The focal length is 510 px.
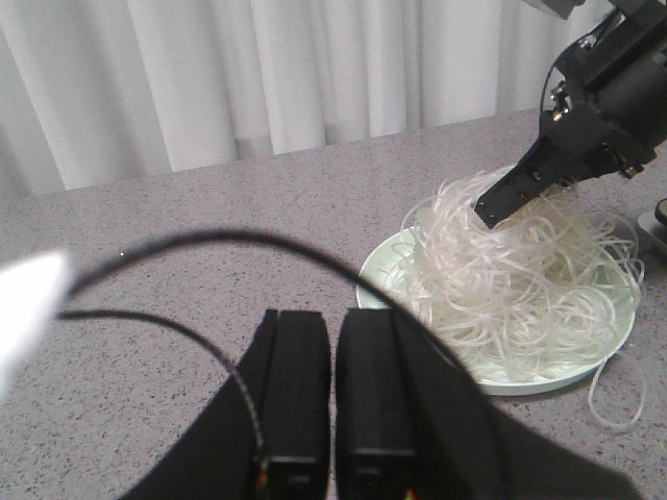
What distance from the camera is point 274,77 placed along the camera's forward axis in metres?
0.61

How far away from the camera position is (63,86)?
0.59 meters

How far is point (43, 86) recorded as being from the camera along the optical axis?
0.57 meters

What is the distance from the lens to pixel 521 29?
67.0 centimetres

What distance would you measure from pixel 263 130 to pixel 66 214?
257 mm

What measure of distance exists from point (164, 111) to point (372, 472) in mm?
594

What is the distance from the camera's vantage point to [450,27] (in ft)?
2.08

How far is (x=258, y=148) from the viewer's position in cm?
69.2

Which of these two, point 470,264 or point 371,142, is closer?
point 470,264

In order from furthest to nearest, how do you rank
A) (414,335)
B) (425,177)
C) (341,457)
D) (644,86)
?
(425,177) > (644,86) > (414,335) > (341,457)

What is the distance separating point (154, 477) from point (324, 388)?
0.105 ft

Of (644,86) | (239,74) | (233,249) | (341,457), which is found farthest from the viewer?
(239,74)

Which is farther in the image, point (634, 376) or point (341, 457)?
point (634, 376)

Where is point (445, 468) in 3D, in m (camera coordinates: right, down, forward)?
(0.014, 0.031, 0.067)

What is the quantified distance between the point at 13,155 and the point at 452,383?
72.3 centimetres

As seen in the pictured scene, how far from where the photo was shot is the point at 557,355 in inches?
12.18

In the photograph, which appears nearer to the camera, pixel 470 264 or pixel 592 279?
pixel 470 264

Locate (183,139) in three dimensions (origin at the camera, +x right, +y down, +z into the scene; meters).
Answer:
(-0.185, -0.108, 0.629)

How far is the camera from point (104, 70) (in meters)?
0.62

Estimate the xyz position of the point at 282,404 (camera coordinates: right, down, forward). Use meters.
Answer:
(-0.008, 0.028, 0.081)

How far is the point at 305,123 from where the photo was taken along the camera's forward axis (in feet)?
2.14

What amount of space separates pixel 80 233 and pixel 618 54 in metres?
0.50

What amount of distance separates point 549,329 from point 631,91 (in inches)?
5.57
